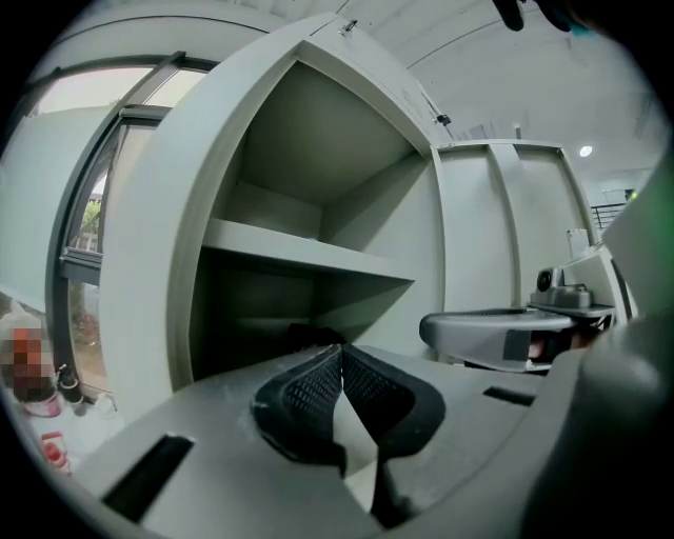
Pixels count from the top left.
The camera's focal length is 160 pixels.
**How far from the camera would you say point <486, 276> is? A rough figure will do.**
16 centimeters

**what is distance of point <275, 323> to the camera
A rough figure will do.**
45 centimeters

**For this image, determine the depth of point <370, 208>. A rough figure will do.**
35 centimeters

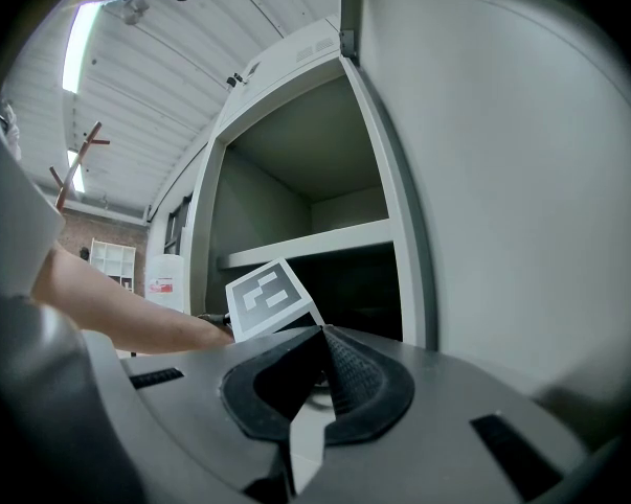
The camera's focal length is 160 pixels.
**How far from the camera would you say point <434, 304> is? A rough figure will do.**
6 centimeters

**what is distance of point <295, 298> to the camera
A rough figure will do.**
12 centimeters

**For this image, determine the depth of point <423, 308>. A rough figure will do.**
6 centimeters

